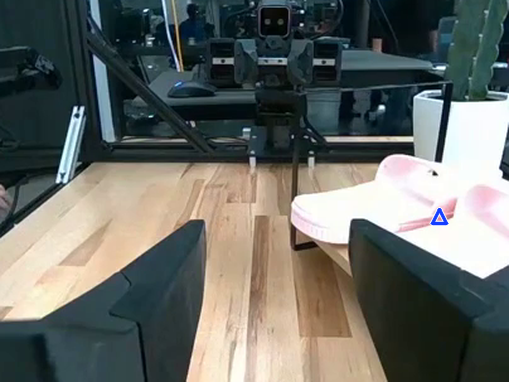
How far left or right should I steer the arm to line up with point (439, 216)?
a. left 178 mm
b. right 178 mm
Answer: b
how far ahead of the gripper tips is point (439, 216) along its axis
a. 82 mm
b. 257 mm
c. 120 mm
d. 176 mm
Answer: b
